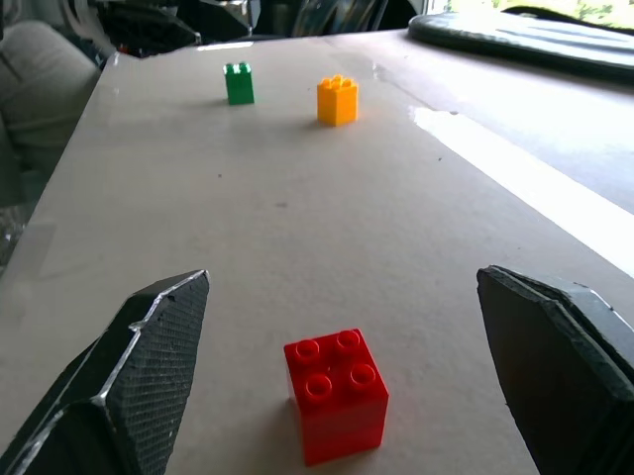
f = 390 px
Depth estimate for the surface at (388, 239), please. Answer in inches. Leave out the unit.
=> 9.8
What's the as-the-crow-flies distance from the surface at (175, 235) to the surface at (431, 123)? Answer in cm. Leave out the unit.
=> 27.8
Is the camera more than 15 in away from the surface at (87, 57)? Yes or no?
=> yes
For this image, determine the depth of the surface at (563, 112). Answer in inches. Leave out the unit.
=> 16.5
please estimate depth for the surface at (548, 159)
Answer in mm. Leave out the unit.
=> 332
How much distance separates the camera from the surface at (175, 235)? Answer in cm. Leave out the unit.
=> 25.6
